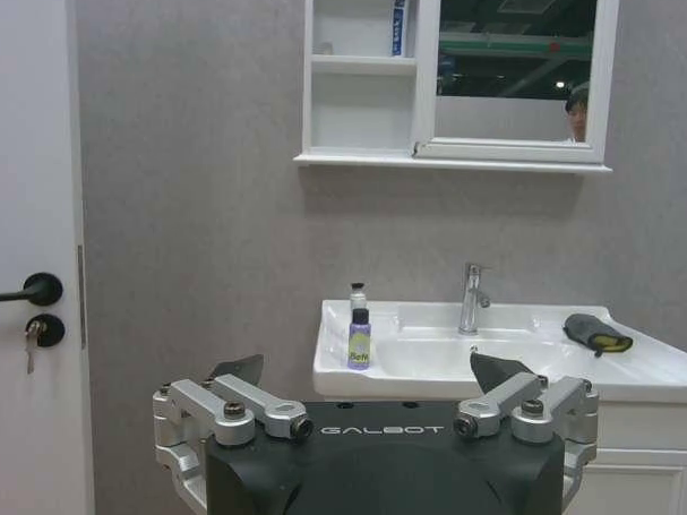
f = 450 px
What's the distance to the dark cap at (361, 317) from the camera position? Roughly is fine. 89 cm
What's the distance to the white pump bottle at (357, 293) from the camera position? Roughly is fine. 105 cm
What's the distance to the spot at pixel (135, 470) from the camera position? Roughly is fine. 131 cm
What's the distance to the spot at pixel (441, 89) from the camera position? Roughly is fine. 110 cm
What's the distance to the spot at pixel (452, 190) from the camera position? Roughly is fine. 121 cm
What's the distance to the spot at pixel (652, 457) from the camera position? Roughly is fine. 81 cm
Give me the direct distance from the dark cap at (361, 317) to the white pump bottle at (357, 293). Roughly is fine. 17 cm
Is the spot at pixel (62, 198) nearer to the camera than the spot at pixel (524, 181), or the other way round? the spot at pixel (62, 198)
